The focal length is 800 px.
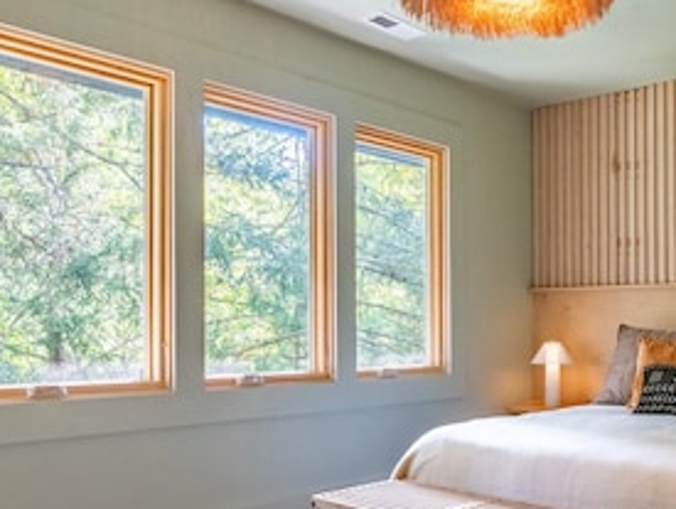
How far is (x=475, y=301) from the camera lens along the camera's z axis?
5064 millimetres

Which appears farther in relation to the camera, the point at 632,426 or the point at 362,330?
the point at 362,330

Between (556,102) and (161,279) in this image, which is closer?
(161,279)

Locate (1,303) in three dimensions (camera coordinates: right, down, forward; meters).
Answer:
(-1.27, 0.20, 3.05)

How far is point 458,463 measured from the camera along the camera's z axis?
313 cm

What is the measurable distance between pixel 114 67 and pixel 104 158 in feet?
1.25

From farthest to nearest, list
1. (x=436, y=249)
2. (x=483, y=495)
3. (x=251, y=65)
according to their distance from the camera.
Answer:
1. (x=436, y=249)
2. (x=251, y=65)
3. (x=483, y=495)

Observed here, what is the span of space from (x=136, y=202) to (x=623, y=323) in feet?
10.5

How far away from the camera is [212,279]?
3714 mm

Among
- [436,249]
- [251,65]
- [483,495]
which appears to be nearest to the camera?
[483,495]

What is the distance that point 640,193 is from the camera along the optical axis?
5093mm

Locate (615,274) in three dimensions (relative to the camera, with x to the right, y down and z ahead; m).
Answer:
(1.83, 0.14, 5.17)

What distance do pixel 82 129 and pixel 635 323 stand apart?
11.5 feet

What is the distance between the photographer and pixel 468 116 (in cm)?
513

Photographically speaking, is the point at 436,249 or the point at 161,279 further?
the point at 436,249

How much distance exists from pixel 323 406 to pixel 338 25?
1.93 m

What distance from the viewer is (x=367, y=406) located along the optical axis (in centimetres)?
428

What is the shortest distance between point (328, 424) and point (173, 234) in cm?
131

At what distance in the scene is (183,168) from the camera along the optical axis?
140 inches

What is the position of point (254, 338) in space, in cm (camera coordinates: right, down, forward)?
(-40, 42, 387)

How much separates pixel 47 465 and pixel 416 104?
287cm

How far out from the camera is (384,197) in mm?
4692

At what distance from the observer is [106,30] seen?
336 centimetres
